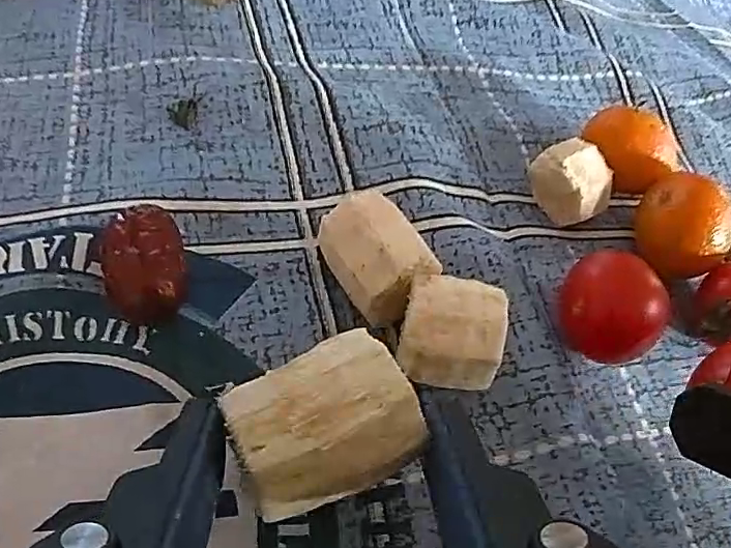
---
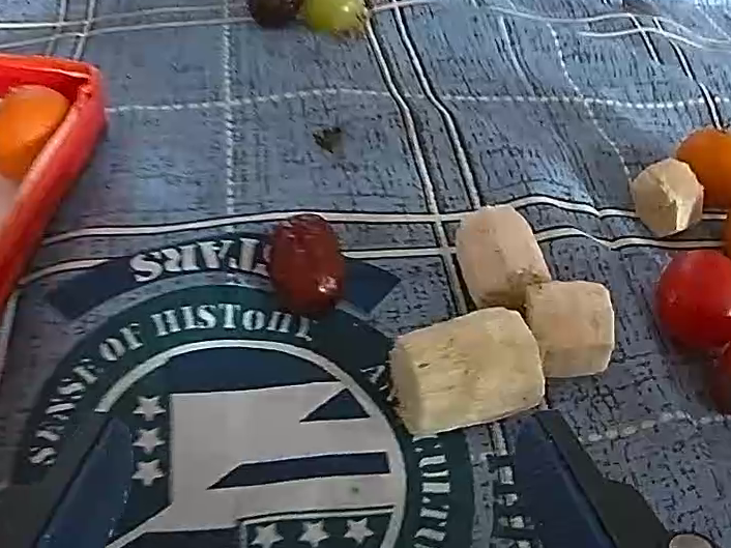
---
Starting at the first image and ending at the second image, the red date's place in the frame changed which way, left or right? Right.
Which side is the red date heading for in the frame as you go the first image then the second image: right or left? Right.
